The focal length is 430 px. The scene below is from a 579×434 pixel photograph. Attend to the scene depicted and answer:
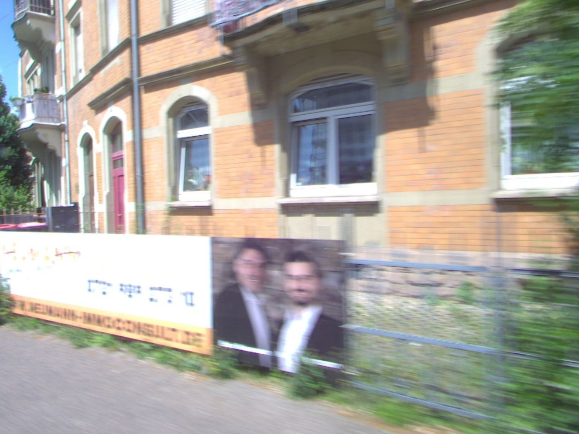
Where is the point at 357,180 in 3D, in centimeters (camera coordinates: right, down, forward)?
(115, -60, 734)

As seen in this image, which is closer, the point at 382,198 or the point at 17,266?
the point at 17,266

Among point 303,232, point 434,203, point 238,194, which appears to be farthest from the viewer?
point 238,194

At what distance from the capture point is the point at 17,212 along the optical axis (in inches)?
459

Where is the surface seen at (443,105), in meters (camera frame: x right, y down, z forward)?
(2.13, -1.49, 6.07)

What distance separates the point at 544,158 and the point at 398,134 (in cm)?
441

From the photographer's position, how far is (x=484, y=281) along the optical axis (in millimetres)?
5728

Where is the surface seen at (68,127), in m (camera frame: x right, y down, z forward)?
(-7.03, -2.74, 13.27)

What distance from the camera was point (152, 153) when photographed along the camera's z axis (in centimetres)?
897

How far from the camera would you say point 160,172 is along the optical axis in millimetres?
8897

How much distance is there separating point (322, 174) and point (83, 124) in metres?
8.26

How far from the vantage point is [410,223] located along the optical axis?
20.8 feet

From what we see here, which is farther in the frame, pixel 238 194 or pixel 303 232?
pixel 238 194

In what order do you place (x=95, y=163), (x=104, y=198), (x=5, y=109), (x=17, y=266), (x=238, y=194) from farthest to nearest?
(x=5, y=109) > (x=95, y=163) > (x=104, y=198) > (x=238, y=194) > (x=17, y=266)

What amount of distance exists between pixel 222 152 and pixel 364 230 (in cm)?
309

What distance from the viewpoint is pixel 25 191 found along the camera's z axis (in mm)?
13788

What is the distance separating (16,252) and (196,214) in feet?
11.7

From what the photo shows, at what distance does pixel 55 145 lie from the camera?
13.4 metres

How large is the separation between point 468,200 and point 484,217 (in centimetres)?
30

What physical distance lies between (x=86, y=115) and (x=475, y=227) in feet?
34.8

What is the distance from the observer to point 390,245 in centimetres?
651

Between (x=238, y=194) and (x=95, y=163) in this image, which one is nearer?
(x=238, y=194)

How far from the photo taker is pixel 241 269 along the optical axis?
3511 millimetres
